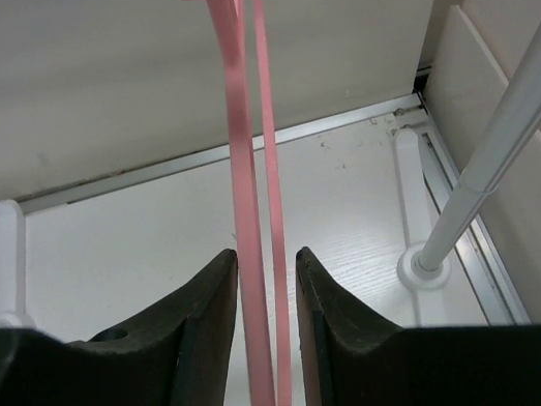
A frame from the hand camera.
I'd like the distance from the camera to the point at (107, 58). around 437mm
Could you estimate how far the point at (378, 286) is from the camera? around 493mm
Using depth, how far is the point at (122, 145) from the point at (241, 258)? around 482mm
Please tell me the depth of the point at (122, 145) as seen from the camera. around 566mm
